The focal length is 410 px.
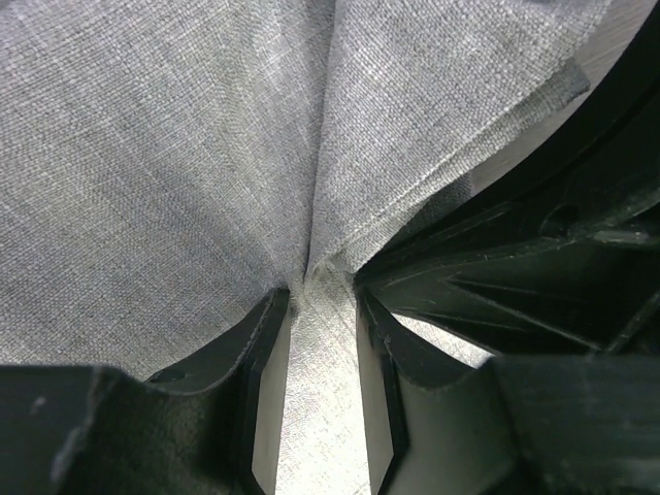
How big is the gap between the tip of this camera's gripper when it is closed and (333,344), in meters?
0.035

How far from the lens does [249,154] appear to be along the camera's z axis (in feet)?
0.422

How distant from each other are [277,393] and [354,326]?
0.068 meters

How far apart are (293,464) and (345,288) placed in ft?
0.300

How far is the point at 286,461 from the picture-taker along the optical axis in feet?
0.612

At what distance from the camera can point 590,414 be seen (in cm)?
3.1

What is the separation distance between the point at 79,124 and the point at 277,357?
0.268 ft

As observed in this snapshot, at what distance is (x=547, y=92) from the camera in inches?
3.97

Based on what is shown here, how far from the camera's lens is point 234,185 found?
0.426 ft

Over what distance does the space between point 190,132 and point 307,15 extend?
0.049 meters

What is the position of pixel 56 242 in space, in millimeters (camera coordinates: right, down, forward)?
(-79, -2, 115)

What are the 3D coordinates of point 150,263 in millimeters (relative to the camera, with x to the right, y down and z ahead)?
(-58, 4, 128)

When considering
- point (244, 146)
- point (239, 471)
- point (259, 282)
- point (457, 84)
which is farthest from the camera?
point (259, 282)

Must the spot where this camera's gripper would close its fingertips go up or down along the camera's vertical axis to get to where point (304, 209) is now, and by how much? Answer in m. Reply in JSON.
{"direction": "up", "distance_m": 0.032}

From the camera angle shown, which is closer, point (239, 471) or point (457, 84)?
point (239, 471)

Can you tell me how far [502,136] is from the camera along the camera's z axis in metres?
0.108

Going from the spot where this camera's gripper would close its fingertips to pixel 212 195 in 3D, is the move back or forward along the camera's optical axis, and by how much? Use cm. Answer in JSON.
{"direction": "back", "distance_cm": 2.1}

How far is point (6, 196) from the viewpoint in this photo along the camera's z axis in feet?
0.348

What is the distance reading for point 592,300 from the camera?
0.116 metres

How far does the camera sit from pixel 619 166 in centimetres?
8.4

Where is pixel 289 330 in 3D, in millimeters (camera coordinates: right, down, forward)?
(-16, 30, 151)

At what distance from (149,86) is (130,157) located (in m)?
0.020

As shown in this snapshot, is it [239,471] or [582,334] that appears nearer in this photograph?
[239,471]

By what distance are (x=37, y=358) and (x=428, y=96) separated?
139 mm

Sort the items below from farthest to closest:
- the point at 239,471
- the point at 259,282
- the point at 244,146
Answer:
the point at 259,282 → the point at 244,146 → the point at 239,471

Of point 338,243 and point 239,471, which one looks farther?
point 338,243

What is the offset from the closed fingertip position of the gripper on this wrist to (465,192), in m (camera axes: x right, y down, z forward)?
(0.054, -0.040, 0.003)
